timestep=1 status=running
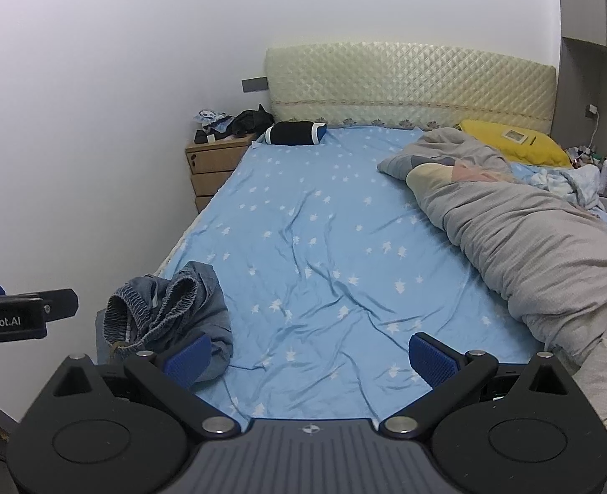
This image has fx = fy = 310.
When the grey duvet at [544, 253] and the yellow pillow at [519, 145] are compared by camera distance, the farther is the yellow pillow.
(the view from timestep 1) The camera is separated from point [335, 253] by 0.81 m.
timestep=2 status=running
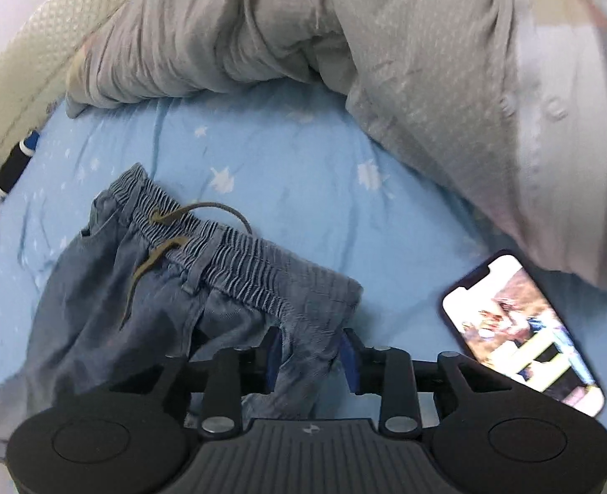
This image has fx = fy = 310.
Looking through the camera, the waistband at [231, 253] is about 0.22 m away.
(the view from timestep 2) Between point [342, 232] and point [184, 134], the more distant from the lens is point [184, 134].
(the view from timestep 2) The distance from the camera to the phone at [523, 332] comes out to 0.16 m.
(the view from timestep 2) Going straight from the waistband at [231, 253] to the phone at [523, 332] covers 0.21 m.
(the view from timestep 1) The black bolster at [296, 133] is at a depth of 1.50 m.
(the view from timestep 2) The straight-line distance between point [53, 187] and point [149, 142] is 0.41 m.
